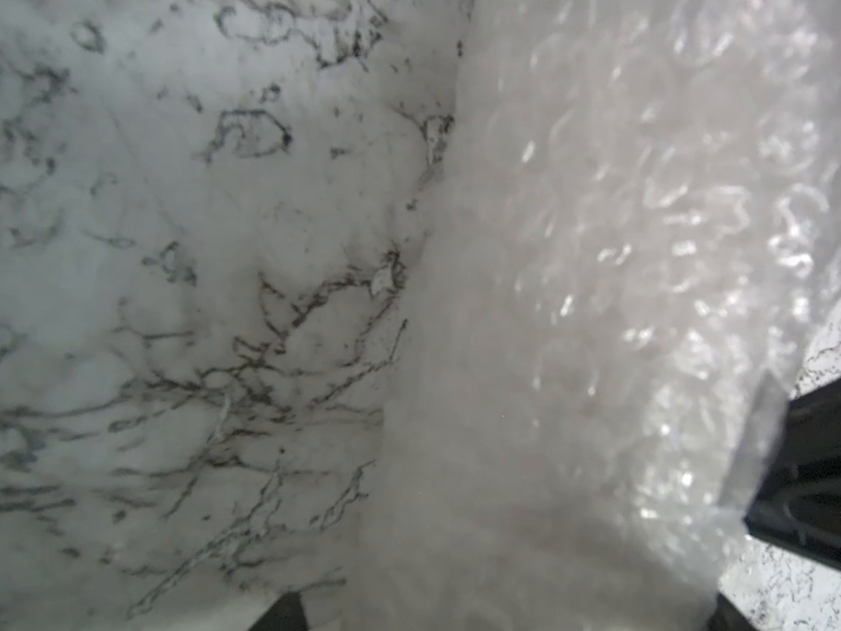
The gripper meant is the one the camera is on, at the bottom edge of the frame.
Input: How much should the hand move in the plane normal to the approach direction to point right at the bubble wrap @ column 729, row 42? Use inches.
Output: right by 1.3 inches, up by 3.6 inches
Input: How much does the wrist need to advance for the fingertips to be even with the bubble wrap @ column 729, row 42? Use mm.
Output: 14 millimetres
